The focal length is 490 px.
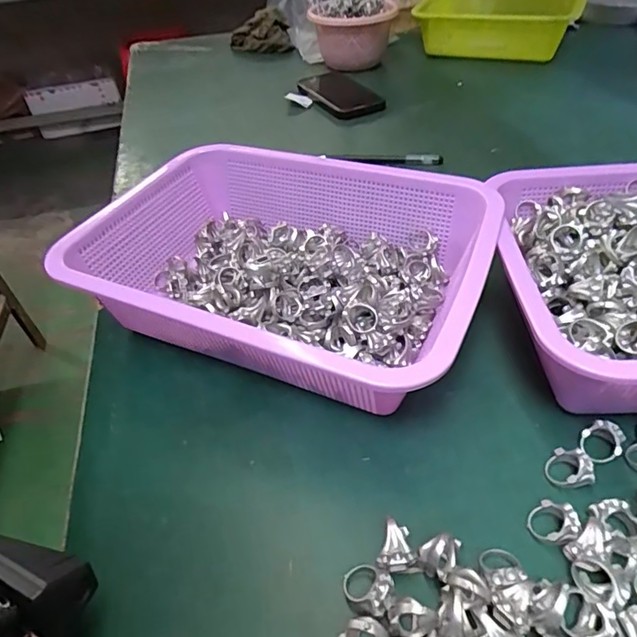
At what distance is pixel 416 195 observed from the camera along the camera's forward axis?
1.375ft

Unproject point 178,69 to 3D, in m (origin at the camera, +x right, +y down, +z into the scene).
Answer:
(-0.251, -0.445, 0.883)

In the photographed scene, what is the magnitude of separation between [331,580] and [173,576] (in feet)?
0.29

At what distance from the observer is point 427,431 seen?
33.1 cm

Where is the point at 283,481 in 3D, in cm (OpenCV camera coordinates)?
(-2.2, 10.5, 31.6)

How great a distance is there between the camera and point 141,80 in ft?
2.90

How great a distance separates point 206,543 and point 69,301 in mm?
1351

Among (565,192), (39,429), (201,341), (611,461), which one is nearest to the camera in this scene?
(611,461)

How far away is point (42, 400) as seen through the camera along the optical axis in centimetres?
127.1

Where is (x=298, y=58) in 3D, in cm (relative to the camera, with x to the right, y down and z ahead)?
(-3.8, -48.6, 92.3)

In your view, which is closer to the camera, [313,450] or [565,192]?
[313,450]

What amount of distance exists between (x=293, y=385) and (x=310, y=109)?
0.53 m

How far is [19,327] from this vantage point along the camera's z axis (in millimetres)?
1345

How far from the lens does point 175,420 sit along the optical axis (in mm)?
354

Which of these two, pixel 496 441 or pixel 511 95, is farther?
pixel 511 95

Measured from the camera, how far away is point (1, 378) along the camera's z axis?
4.166 ft

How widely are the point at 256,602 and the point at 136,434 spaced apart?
14.4cm

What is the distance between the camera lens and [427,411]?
1.124 feet

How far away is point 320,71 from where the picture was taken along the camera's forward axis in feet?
2.88

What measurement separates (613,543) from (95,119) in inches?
88.85

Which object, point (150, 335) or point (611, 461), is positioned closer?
point (611, 461)

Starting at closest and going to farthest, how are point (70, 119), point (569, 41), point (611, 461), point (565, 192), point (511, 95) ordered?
point (611, 461) < point (565, 192) < point (511, 95) < point (569, 41) < point (70, 119)

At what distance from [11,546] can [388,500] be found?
206 millimetres
